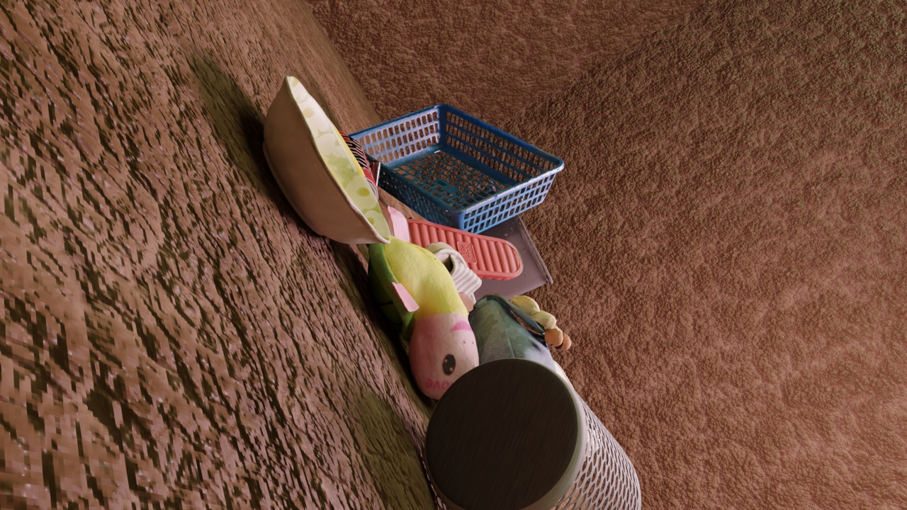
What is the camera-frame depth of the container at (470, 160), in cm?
121.7
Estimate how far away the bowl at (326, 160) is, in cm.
65.0
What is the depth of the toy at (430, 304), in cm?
73.2
